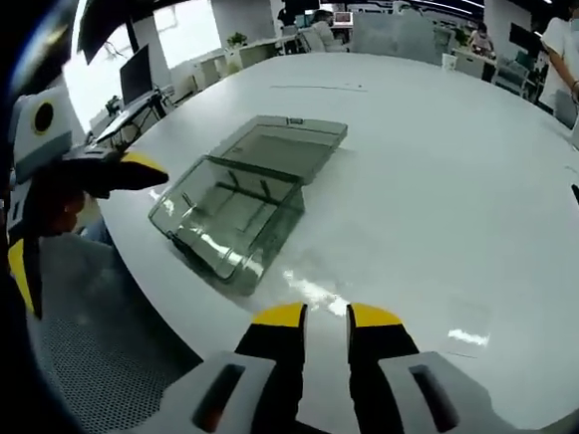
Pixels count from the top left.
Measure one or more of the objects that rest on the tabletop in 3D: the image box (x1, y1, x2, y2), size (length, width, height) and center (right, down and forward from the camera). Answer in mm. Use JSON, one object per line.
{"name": "transparent plastic box", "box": [148, 156, 305, 296], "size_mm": [172, 129, 48], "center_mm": [-81, -4, 226]}

